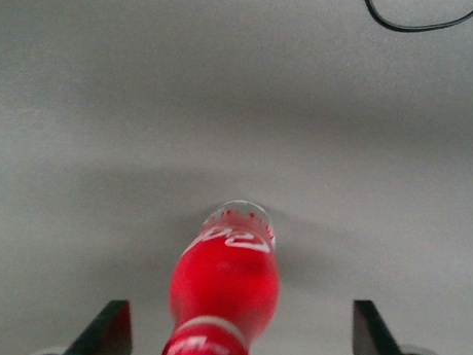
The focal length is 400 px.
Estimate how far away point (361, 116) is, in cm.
27.7
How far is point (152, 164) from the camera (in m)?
0.279
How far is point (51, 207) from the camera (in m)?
0.281
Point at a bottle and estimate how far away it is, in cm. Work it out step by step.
Location: (223, 285)
Edge pixels: (170, 304), (268, 321)
Apparent size = √((268 - 170)² + (321 - 304)²) = 99 px
Real size ≈ 4.0 cm
Distance from the camera = focal length · real size / apparent size = 400 · 4.0 / 99 = 16.2 cm
